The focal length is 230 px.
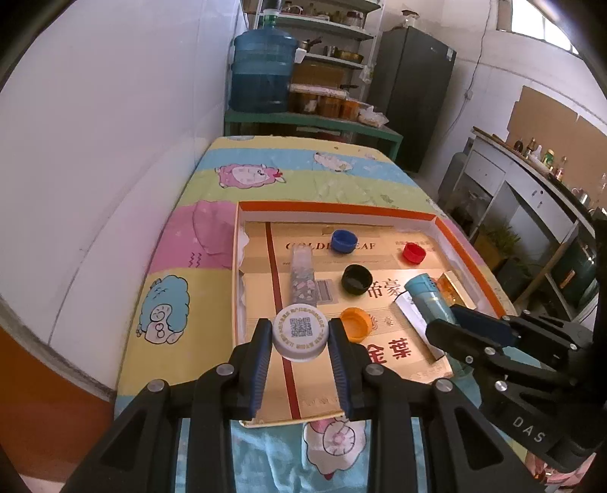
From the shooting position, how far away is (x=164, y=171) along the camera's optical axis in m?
0.256

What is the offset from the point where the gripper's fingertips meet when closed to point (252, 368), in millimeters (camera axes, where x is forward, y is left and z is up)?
(-51, 18, -4)

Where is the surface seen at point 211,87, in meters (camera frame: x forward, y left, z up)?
(0.444, 0.233, 0.466)

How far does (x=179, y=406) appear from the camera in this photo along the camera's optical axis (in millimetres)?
62

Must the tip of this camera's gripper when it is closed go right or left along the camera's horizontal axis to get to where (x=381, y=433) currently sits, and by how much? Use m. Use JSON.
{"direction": "right", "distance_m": 0.022}

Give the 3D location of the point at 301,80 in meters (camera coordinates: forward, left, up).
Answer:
(0.808, -0.006, 0.831)

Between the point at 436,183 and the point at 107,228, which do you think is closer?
the point at 107,228

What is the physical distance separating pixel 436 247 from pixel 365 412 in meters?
0.313

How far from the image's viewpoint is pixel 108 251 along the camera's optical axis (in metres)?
0.142

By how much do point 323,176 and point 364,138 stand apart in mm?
1990

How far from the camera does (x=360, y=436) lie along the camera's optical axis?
13.3cm

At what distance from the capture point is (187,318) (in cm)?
18.2

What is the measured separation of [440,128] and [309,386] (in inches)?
99.62

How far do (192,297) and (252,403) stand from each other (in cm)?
15.5

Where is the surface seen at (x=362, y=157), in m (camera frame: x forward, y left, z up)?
(0.556, -0.163, 0.285)

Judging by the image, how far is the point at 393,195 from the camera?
0.415 metres

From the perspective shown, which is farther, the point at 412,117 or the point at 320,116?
the point at 412,117

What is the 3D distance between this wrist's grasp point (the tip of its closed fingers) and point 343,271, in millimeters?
122

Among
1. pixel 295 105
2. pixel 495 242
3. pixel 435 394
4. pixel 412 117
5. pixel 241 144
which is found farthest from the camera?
pixel 412 117

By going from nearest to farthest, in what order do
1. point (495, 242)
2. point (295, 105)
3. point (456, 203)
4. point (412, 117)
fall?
point (295, 105), point (495, 242), point (456, 203), point (412, 117)

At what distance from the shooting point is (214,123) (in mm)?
567

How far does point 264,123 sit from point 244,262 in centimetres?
158.1

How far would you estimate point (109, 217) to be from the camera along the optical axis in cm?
14.2

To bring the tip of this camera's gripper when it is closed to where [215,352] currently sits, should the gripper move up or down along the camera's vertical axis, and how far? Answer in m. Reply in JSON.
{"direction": "down", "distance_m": 0.035}

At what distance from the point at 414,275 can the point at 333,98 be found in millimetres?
953

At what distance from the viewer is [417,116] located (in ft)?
5.235
